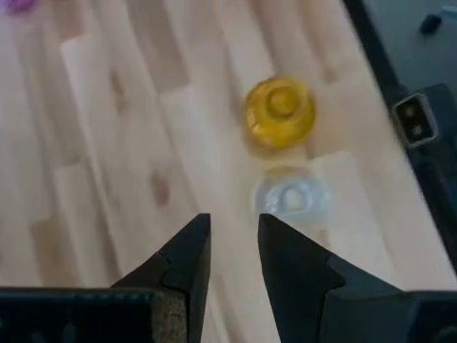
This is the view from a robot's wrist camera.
distance, fingertips to the amber vase at (280, 110) (cm) ... 19
